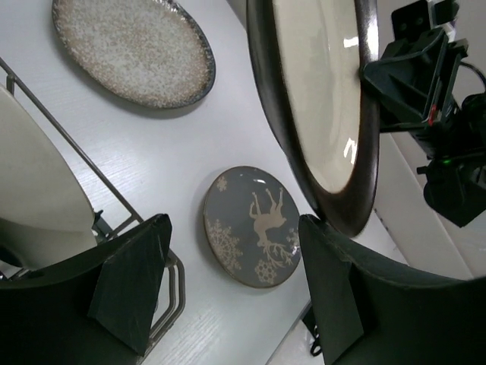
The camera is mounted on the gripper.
Question: How far in front of the tool tip does the held plate @ (322, 98) sit along the approach axis, ignoring sideways offset? Answer in inches.
Answer: 4

Question: Which way must you shift to be aligned with the held plate @ (322, 98): left or right?
Answer: right

